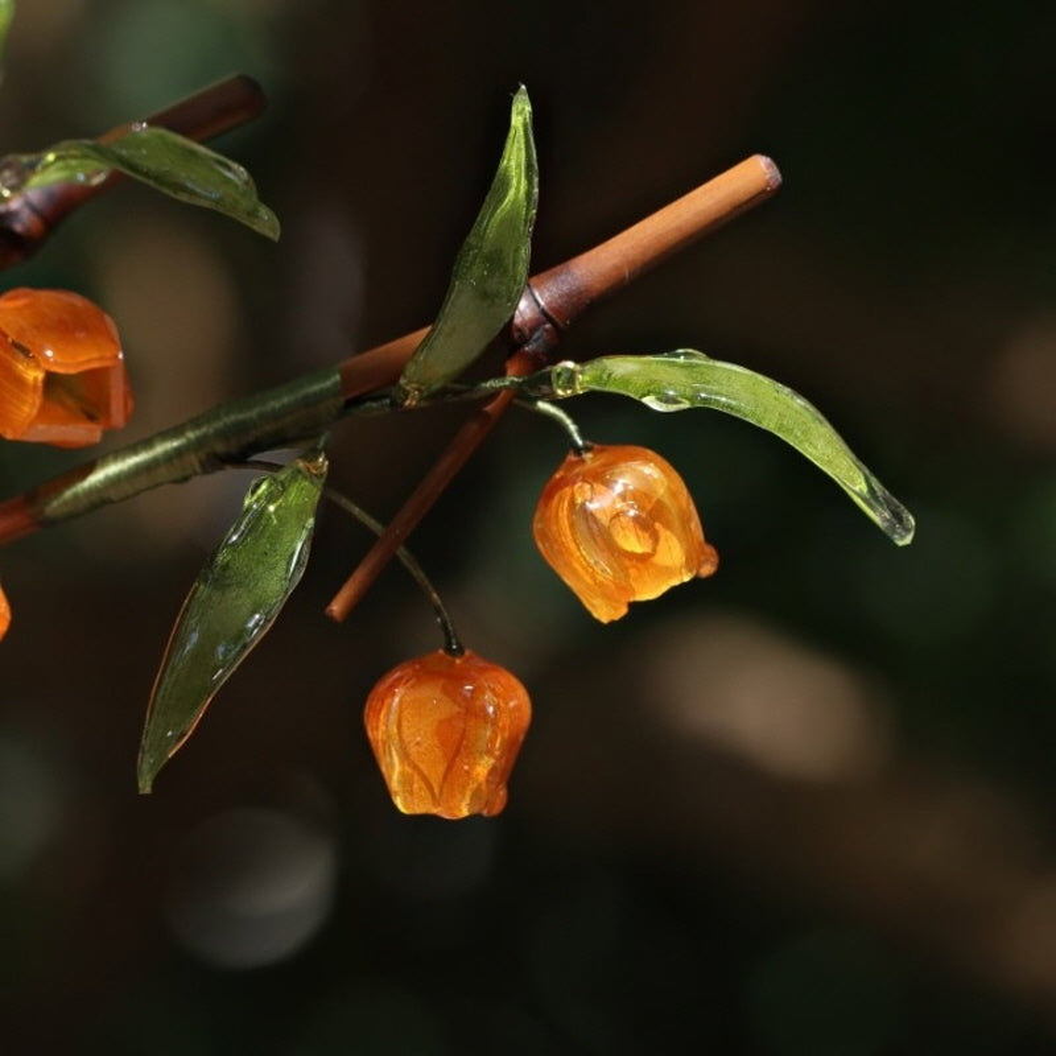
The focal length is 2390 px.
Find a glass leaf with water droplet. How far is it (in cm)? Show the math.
Pixel: (231, 606)
Endpoints: (139, 783), (318, 450)
Size in pixels = √((318 - 139)² + (783 - 450)²) = 378 px
True size ≈ 2.6 cm
Depth = focal length × true size / size in pixels = 2390 × 2.6 / 378 = 16.4 cm
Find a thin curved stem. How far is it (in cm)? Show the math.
Pixel: (379, 529)
Endpoints: (250, 458), (463, 646)
Size in pixels = √((463 - 250)² + (646 - 458)²) = 284 px
True size ≈ 2.1 cm
Depth = focal length × true size / size in pixels = 2390 × 2.1 / 284 = 17.7 cm
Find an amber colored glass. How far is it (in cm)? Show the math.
Pixel: (621, 528)
Endpoints: (547, 482), (709, 574)
Size in pixels = √((709 - 547)² + (574 - 482)²) = 186 px
True size ≈ 1.3 cm
Depth = focal length × true size / size in pixels = 2390 × 1.3 / 186 = 16.7 cm
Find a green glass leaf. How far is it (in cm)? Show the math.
Pixel: (745, 404)
Endpoints: (560, 364), (911, 515)
Size in pixels = √((911 - 560)² + (515 - 364)²) = 382 px
True size ≈ 2.6 cm
Depth = focal length × true size / size in pixels = 2390 × 2.6 / 382 = 16.3 cm
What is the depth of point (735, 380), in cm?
16.5
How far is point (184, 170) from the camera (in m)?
0.158
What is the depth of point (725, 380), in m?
0.165
